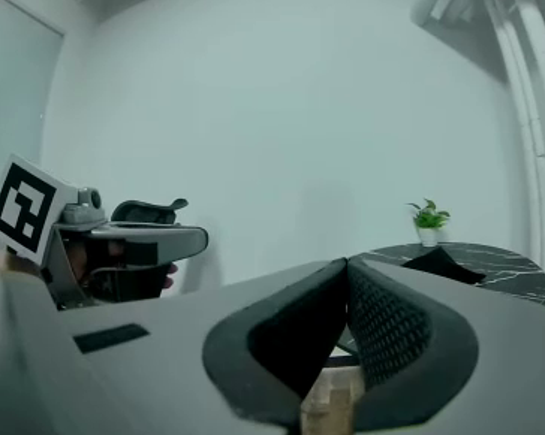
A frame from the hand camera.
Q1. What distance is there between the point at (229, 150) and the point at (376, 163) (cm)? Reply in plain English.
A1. Going straight from the point at (229, 150) to the point at (376, 163) covers 77.3 centimetres.

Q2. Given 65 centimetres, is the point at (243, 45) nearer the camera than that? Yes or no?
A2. no

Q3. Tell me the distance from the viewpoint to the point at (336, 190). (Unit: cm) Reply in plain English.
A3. From the viewpoint of this photo, the point at (336, 190) is 107.5 centimetres away.

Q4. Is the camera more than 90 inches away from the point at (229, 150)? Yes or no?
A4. no

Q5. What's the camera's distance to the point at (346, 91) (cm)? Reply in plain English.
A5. The distance between the lens and the point at (346, 91) is 96.8 centimetres.

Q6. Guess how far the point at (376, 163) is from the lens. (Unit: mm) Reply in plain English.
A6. The point at (376, 163) appears at a camera distance of 991 millimetres.

